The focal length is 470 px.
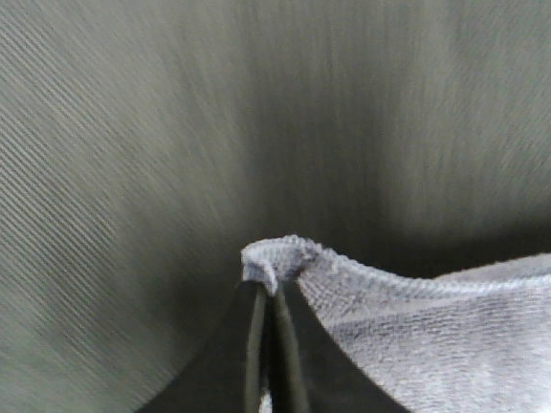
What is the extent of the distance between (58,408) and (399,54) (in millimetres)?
174

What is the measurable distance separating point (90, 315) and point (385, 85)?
0.439 ft

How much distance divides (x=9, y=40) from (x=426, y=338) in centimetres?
17.7

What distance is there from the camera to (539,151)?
0.580ft

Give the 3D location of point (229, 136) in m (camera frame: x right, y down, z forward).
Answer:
(-0.017, -0.025, 0.170)

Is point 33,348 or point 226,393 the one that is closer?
point 226,393

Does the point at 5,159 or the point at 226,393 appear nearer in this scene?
the point at 226,393

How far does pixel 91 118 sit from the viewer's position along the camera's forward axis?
6.54 inches

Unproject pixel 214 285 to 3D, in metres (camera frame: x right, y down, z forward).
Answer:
(-0.022, 0.028, 0.168)

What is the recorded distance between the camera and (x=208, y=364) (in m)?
0.080

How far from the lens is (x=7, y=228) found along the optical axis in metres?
0.165

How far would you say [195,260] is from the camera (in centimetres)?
16.8

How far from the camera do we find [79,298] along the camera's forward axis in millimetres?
166

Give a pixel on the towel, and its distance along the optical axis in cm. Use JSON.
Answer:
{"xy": [422, 338], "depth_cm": 16.3}

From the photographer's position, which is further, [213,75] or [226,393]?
[213,75]

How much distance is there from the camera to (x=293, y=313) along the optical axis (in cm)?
9.8

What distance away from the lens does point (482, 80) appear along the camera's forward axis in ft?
0.575

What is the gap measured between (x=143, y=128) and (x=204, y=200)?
34 mm
